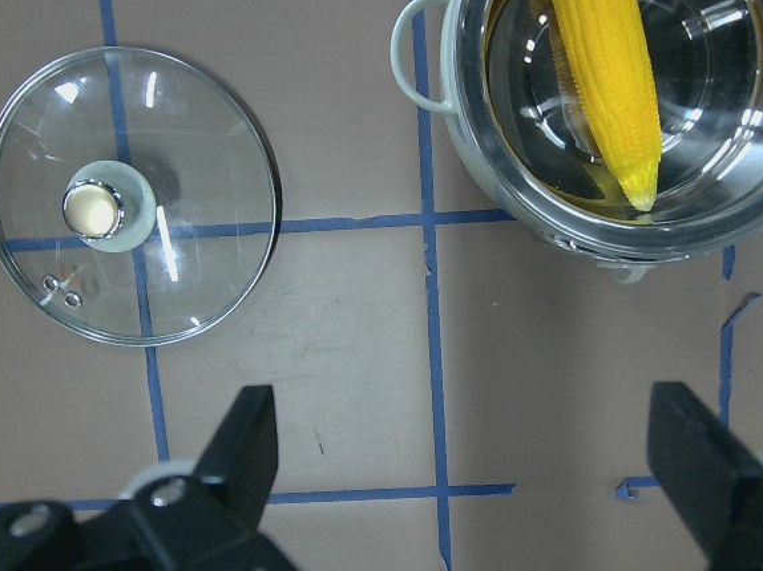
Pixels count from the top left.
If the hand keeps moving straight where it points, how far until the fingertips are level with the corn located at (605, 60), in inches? 10
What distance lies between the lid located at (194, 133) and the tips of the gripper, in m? 0.40
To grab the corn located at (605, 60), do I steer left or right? right
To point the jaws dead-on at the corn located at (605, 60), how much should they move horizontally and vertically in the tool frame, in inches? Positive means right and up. [4, 4]
